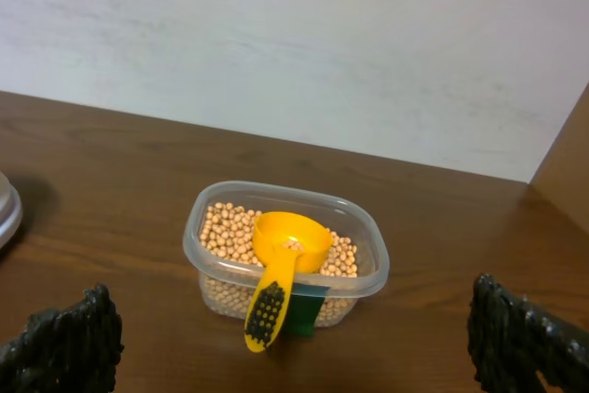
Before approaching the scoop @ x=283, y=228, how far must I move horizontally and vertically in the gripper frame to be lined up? 0.4 cm to the left and 8.7 cm down
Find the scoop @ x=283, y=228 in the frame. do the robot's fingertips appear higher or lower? lower
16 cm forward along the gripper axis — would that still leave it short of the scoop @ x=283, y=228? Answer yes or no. yes
